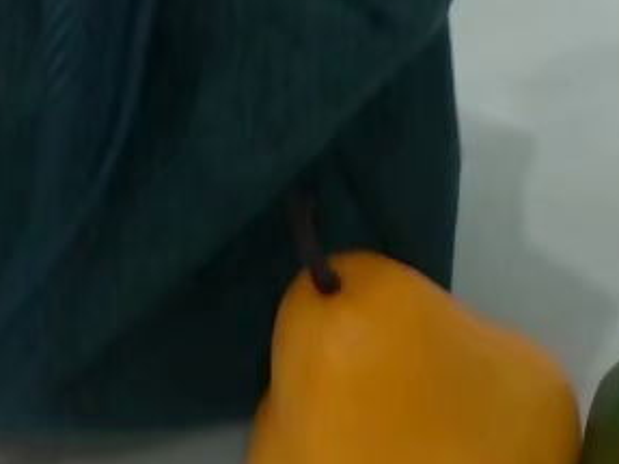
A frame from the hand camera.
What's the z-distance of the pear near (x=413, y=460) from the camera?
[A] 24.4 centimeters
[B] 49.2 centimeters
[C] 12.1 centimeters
[A] 24.4 centimeters
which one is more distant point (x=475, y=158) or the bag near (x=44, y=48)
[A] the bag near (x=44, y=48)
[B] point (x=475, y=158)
[B] point (x=475, y=158)
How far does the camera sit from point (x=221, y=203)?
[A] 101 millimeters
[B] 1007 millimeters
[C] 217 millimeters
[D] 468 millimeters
[C] 217 millimeters
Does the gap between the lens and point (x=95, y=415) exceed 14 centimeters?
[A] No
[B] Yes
[B] Yes
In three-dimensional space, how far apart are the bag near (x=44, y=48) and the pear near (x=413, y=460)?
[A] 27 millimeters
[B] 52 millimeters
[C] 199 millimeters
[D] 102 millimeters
[D] 102 millimeters
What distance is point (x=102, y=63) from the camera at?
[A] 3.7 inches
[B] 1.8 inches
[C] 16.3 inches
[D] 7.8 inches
[D] 7.8 inches
